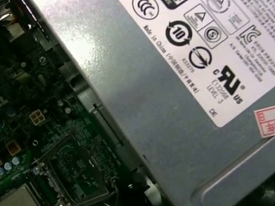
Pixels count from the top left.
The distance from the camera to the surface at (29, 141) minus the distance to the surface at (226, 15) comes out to 123 millimeters.
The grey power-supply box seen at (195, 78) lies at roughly 60 millimeters from the camera.
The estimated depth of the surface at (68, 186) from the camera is 185 millimeters.
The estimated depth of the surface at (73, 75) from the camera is 203 millimeters.
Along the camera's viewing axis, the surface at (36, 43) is 197 millimeters out.
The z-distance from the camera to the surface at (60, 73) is 200 millimeters.
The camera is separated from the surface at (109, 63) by 59 millimeters.
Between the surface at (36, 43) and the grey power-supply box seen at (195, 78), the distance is 177 millimeters.
